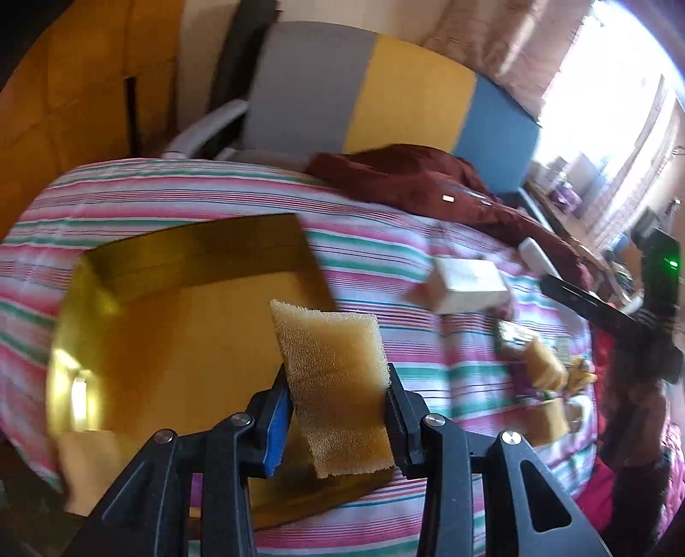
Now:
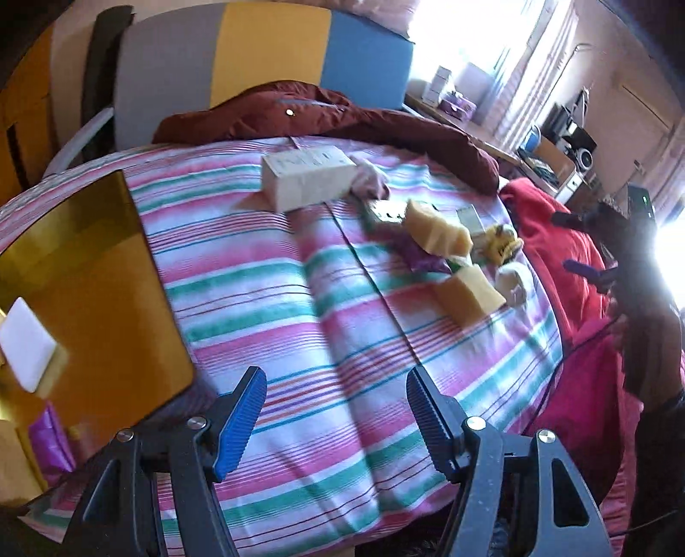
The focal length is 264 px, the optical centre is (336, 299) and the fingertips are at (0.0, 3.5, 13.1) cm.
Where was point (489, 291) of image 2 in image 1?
[561, 422]
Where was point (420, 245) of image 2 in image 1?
[530, 380]
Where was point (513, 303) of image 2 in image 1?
[571, 431]
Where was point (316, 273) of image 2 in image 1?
[455, 382]
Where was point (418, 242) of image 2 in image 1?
[530, 377]
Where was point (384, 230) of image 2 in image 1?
[507, 352]
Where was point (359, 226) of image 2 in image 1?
[491, 344]
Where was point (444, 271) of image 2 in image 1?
[536, 397]
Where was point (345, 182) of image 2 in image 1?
[490, 300]
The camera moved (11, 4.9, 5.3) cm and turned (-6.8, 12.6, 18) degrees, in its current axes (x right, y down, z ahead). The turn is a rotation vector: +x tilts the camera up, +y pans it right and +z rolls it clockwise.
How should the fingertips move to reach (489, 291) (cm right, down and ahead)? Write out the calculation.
Same point in image 1: (561, 422)
Lens distortion: too large to triangulate
Estimated depth ≈ 24.2 cm
Right of the camera ≈ 16.0 cm
Down from the camera ≈ -0.9 cm
From the fingertips = (right, down, depth) - fingertips = (16.0, -0.9, 24.2) - (0.0, 3.5, 13.1) = (16.0, -4.4, 11.1) cm
Between the fingers? no
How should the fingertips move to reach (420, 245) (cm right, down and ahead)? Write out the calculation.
Same point in image 1: (530, 380)
Lens distortion: too large to triangulate
Estimated depth ≈ 24.8 cm
Right of the camera ≈ 8.3 cm
Down from the camera ≈ -5.3 cm
From the fingertips = (right, down, depth) - fingertips = (8.3, -5.3, 24.8) - (0.0, 3.5, 13.1) = (8.3, -8.8, 11.7) cm
Between the fingers? no
